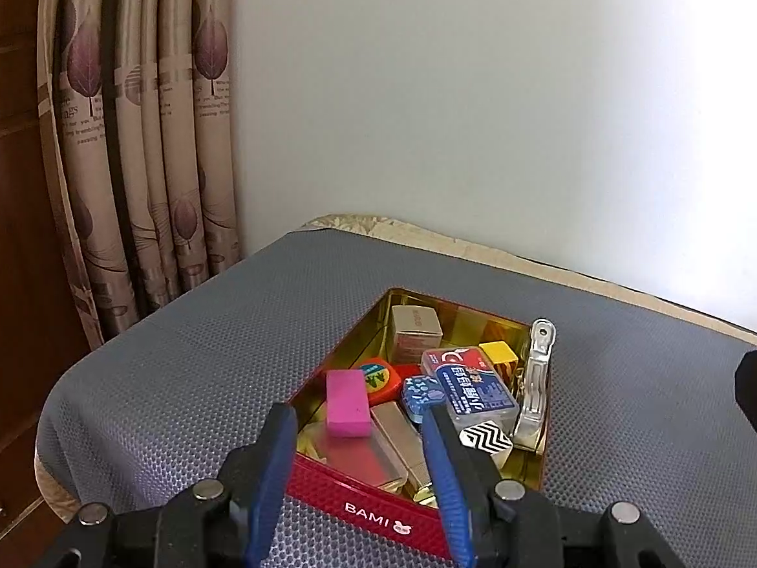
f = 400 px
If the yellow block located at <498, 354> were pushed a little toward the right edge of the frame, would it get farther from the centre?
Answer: yes
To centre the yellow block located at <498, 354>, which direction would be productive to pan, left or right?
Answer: right
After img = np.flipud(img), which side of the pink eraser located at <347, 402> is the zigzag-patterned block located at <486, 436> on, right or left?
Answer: right
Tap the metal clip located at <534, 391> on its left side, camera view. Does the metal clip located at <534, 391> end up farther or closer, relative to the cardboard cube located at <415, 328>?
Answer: farther
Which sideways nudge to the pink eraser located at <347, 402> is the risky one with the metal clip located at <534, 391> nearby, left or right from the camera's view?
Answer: right
